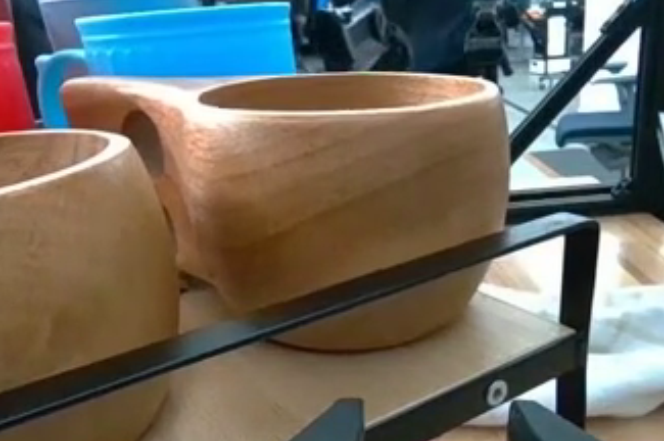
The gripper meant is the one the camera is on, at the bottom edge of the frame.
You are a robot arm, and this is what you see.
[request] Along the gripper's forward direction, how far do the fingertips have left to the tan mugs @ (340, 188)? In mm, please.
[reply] about 53 mm
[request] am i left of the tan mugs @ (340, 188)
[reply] no
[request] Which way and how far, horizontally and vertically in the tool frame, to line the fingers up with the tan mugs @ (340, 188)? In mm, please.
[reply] 21 mm to the left and 32 mm up
